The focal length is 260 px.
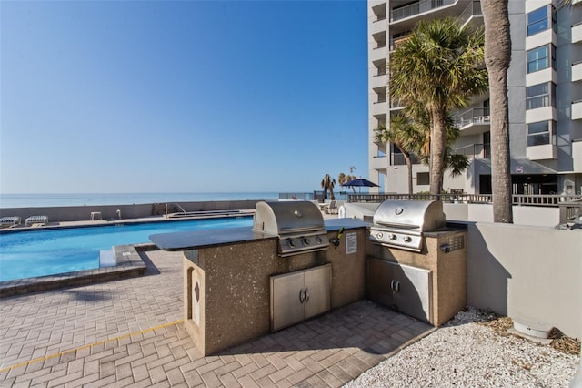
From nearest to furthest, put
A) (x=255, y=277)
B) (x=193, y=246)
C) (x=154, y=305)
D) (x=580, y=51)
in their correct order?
(x=193, y=246) → (x=255, y=277) → (x=154, y=305) → (x=580, y=51)

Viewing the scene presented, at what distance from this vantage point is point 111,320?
380 centimetres

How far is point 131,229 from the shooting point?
47.5ft

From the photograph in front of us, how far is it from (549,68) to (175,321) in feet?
74.0

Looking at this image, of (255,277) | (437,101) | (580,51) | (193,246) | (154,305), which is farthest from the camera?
(580,51)

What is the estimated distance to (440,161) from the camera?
9.05m

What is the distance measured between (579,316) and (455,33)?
928 centimetres

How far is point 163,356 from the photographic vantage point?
293cm

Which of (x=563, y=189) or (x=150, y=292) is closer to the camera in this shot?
(x=150, y=292)

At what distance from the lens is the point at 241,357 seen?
2.90 meters

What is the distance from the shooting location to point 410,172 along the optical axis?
16.6 metres

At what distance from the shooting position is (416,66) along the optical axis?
8594 millimetres

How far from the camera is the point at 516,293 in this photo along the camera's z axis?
363 centimetres

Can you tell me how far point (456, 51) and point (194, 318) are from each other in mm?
10874

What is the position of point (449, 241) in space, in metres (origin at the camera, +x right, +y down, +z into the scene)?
(2.31, 0.69, 3.78)

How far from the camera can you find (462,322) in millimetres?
3678

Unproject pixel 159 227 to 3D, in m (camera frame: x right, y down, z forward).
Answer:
(-7.79, 1.97, 15.41)

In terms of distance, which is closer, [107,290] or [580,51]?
[107,290]

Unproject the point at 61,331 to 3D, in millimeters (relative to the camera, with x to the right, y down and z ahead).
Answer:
(-3077, 1846, 3482)

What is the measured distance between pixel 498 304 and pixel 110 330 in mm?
5483

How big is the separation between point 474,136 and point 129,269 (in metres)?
22.4

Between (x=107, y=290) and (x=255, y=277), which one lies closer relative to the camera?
(x=255, y=277)

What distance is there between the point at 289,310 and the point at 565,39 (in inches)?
903
